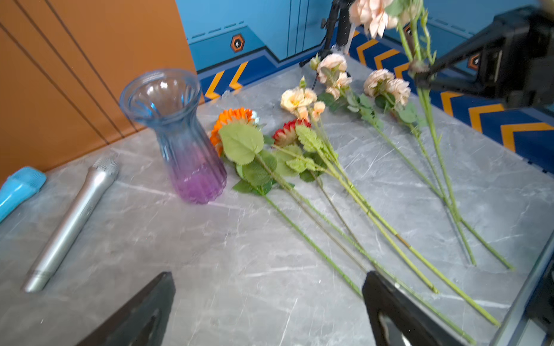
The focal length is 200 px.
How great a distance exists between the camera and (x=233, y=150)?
1.189 feet

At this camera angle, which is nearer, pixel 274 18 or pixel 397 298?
pixel 397 298

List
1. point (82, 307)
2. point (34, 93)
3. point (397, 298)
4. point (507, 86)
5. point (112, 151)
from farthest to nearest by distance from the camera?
1. point (112, 151)
2. point (34, 93)
3. point (82, 307)
4. point (507, 86)
5. point (397, 298)

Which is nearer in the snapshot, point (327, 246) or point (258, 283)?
point (258, 283)

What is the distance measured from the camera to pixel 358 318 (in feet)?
1.032

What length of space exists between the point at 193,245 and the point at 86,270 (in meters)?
0.179

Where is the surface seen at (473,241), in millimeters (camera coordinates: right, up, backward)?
(361, -119, -382)

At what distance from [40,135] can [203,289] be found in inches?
18.62

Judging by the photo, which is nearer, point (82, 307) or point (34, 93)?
point (82, 307)

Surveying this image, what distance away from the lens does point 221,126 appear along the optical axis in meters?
0.365

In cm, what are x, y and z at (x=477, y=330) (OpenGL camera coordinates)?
(29.8, -21.9, -31.2)

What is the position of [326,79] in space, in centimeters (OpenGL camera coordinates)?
(14.0, 25.0, -56.6)

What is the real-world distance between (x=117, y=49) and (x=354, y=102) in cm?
55.9

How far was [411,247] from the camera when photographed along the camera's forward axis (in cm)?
36.8

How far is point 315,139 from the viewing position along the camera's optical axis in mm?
435

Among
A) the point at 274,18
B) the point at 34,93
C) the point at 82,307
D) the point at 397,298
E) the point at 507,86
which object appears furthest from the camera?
the point at 274,18

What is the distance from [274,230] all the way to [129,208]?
29.5 cm

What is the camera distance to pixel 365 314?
317 millimetres

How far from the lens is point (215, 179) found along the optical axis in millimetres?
371

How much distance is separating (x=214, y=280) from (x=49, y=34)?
19.37 inches

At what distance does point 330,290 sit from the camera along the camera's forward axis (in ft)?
1.093

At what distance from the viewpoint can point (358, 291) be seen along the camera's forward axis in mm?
329

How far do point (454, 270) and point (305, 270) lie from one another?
0.255 meters
